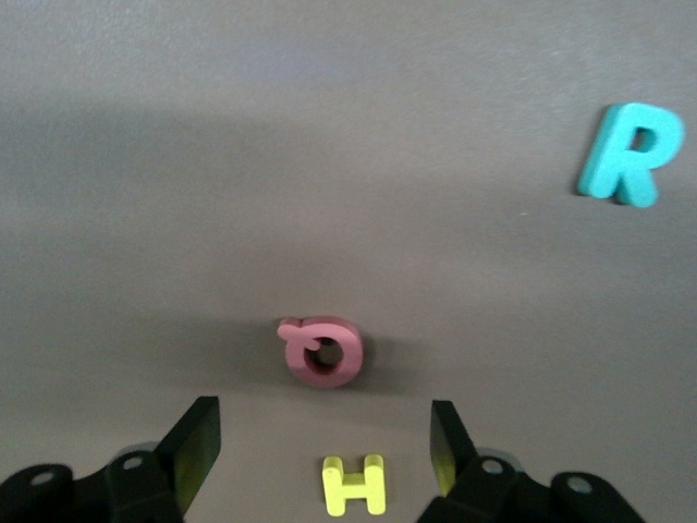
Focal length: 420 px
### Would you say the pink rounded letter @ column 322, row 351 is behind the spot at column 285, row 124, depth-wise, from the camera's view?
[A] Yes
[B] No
A

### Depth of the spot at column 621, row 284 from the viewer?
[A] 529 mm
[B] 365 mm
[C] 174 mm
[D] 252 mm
C

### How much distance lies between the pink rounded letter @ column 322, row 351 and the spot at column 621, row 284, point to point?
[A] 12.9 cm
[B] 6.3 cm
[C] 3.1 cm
A

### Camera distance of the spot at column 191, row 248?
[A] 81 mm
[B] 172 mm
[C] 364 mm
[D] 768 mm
B

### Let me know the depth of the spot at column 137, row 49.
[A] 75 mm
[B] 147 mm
B

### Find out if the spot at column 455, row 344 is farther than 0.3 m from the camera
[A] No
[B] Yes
A

